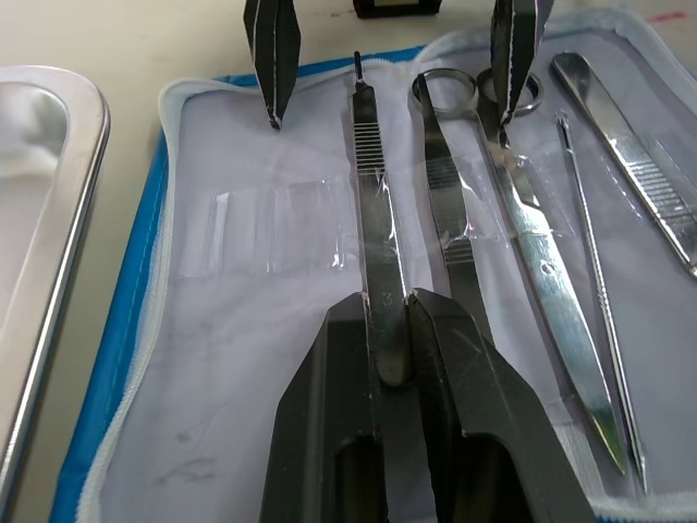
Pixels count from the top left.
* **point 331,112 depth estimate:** 15 centimeters
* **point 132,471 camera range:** 8 centimeters
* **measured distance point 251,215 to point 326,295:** 4 centimeters
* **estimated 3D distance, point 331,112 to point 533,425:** 12 centimeters
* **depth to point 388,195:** 12 centimeters
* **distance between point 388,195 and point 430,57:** 7 centimeters
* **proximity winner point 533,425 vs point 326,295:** Point 533,425
